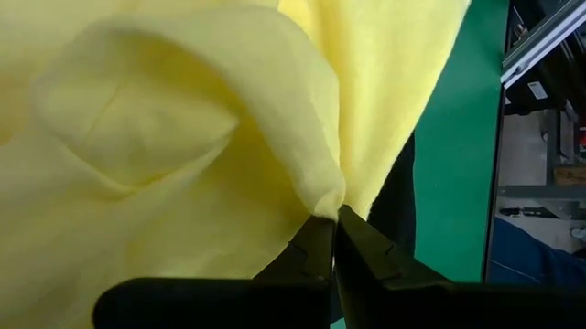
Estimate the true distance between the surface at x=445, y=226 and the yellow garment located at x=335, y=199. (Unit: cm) Roughly 15.4 cm
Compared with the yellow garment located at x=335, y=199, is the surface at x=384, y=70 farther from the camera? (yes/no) Yes
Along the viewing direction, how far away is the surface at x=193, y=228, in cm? Roughly 10.9 cm
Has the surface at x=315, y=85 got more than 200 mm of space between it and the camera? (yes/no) No
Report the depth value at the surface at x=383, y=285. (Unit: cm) Roughly 5.5 cm
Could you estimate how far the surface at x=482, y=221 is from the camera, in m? Roughly 0.251 m
